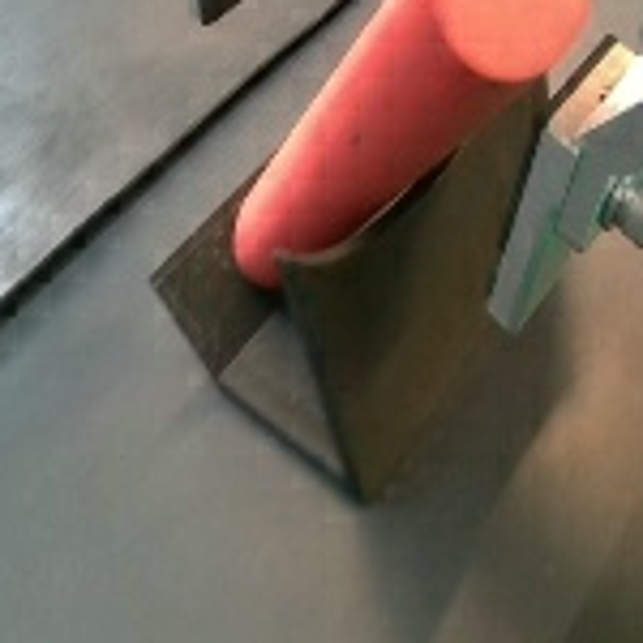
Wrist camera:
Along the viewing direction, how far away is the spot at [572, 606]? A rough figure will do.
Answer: It's about 18 centimeters away.
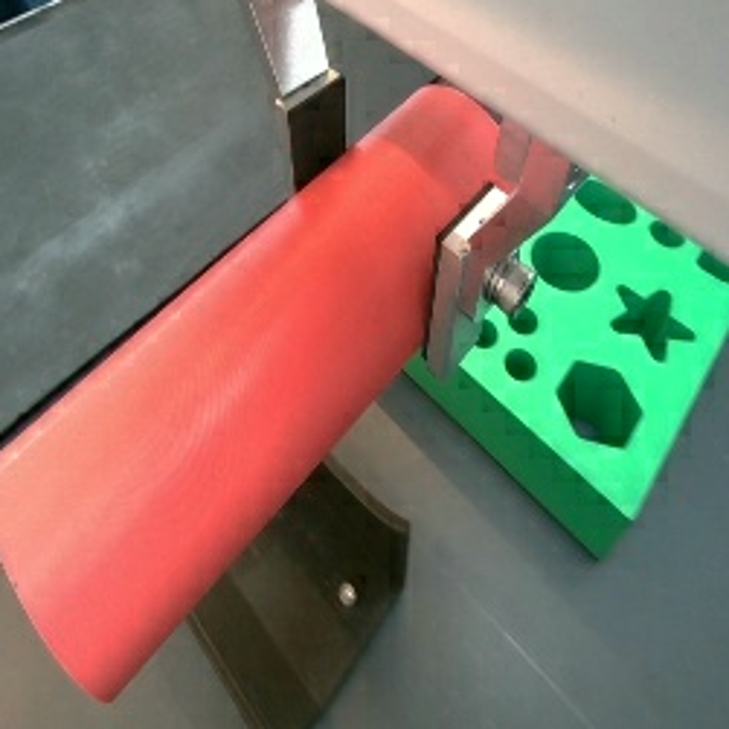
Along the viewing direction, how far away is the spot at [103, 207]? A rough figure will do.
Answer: It's about 39 centimeters away.
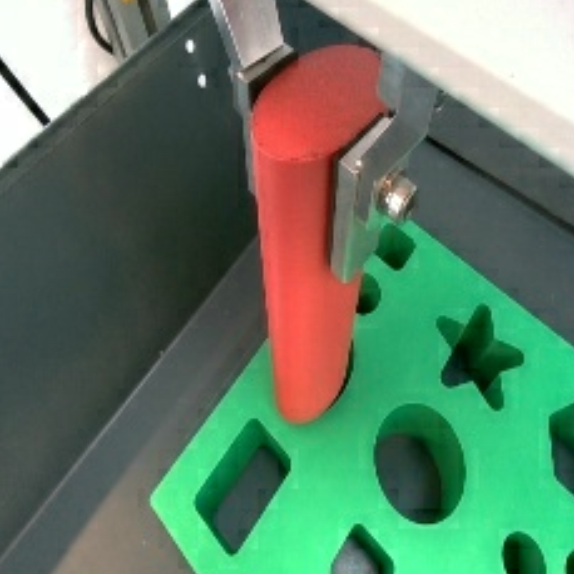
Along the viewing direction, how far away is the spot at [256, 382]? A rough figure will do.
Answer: It's about 25 centimeters away.
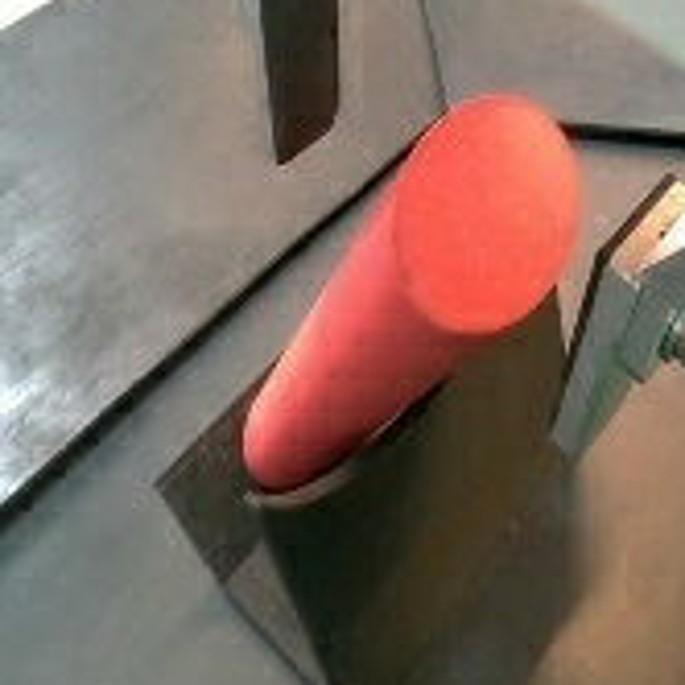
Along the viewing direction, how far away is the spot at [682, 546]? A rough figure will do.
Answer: It's about 19 centimeters away.
